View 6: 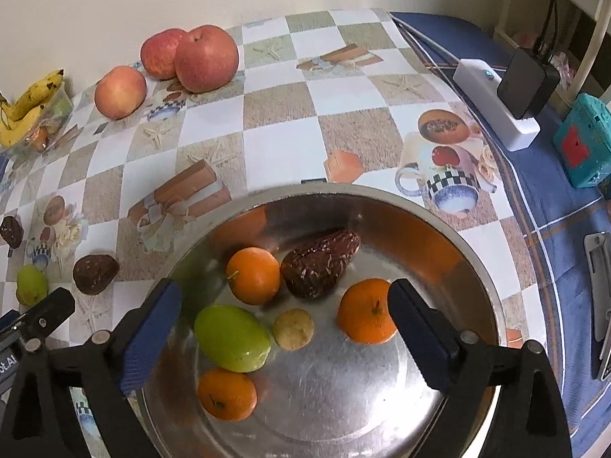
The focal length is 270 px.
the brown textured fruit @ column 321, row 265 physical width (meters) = 0.031
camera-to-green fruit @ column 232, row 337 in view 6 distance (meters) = 0.138
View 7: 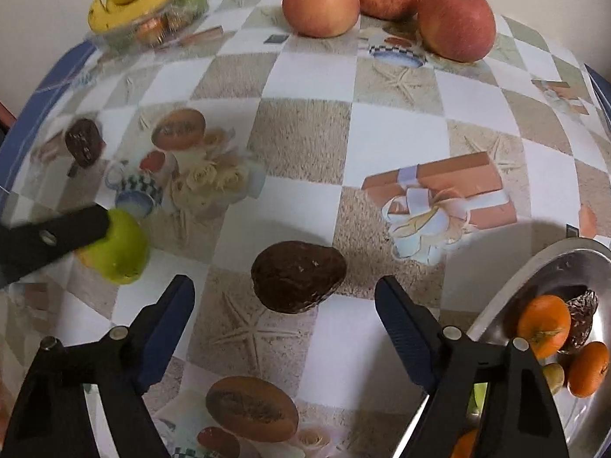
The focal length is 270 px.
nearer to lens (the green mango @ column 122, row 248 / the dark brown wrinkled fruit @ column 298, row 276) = dark brown wrinkled fruit
